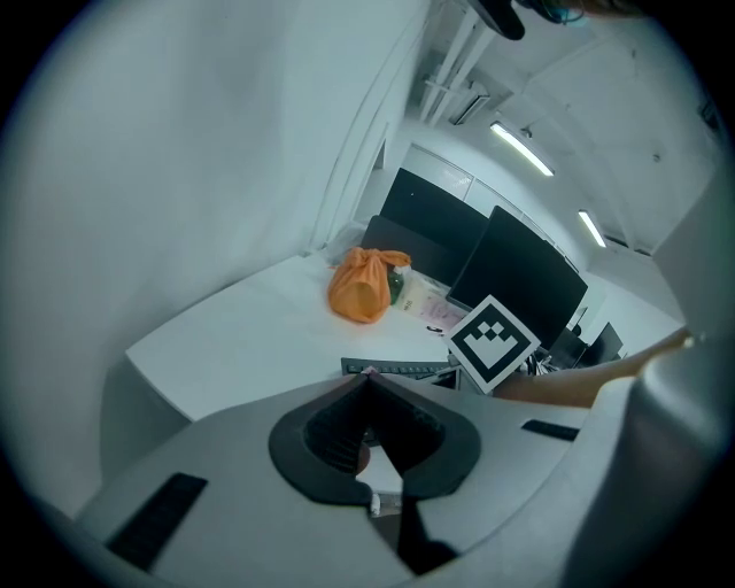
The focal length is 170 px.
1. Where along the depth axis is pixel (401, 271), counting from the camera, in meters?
0.569 meters.
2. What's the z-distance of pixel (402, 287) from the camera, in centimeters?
57.0 centimeters.
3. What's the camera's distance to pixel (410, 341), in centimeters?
44.1 centimeters.
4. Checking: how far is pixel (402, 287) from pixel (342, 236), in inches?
13.2 inches.
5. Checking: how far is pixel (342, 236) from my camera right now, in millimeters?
701 millimeters.
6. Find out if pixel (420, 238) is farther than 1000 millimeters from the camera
No.
